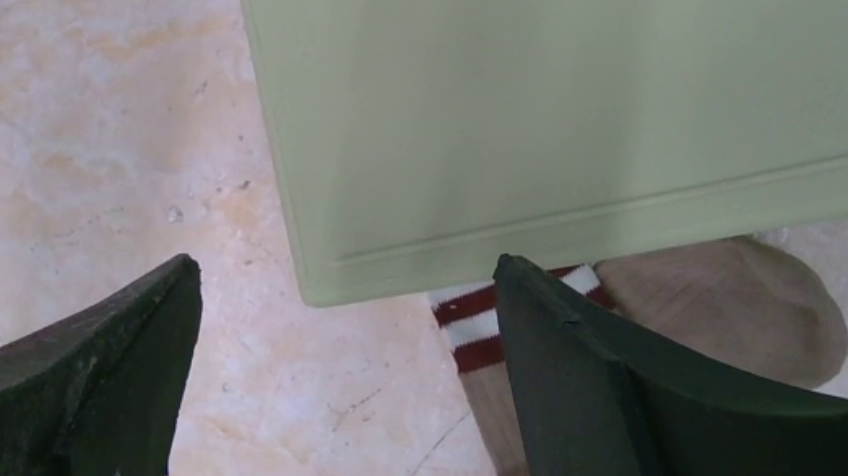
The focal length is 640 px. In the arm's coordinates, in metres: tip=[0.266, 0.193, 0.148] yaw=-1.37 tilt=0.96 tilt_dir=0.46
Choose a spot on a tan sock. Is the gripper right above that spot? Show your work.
Tan sock: pixel (741, 301)
Going straight down, the gripper lands at: (408, 253)
Gap right in the picture: about 0.108 m
Gap up in the picture: about -0.021 m
Picture right, in the arm's axes = (cos(yaw), sin(yaw)) = (cos(-1.37), sin(-1.37)) = (0.199, -0.980)
Picture up, in the arm's axes = (-sin(yaw), cos(yaw)) = (0.980, 0.199)
Move = gap right * picture right + gap up * picture up = 0.108 * (0.199, -0.980) + (-0.021) * (0.980, 0.199) = (0.001, -0.110) m
Target = tip + move = (0.266, 0.193) + (0.001, -0.110) = (0.267, 0.083) m
Distance to move = sqrt(0.001^2 + (-0.110)^2) = 0.110 m
Lined up (within 0.02 m)? 0.110 >= 0.02, so no
